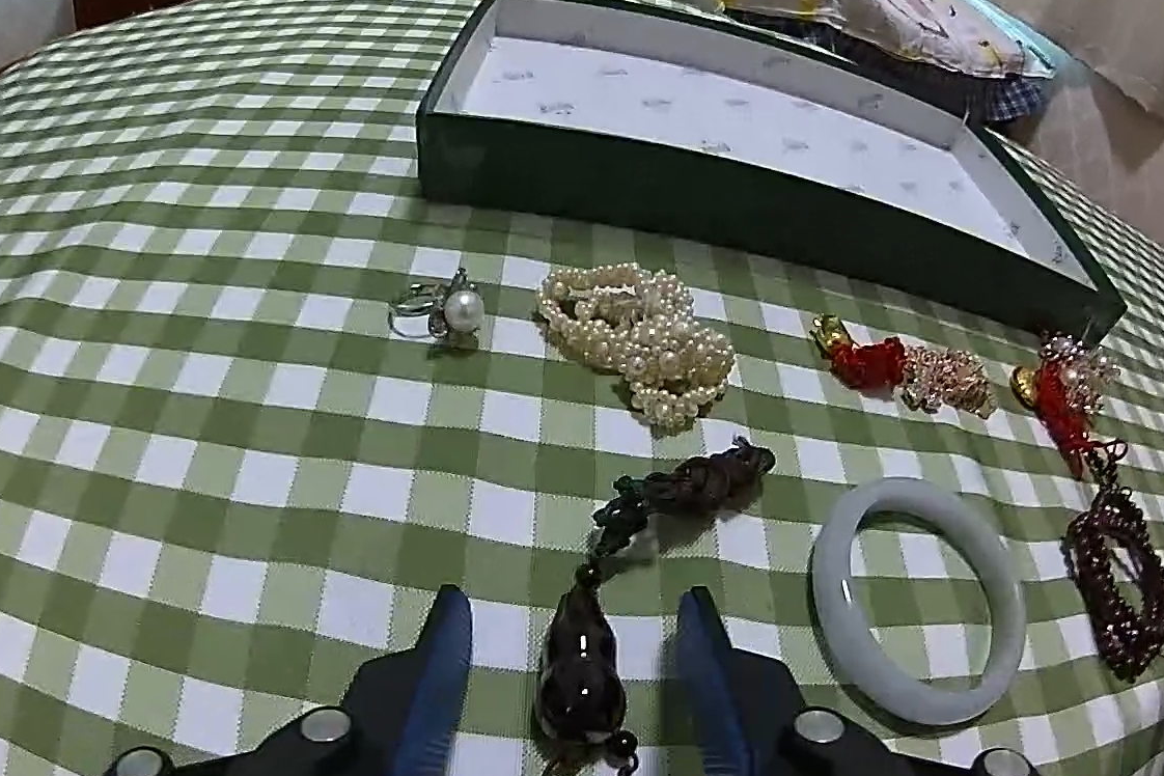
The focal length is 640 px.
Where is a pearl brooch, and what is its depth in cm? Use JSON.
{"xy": [618, 319], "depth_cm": 18.3}
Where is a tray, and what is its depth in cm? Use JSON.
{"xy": [717, 131], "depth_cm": 28.9}
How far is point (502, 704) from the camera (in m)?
0.119
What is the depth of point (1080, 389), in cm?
21.3
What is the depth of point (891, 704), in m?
0.124
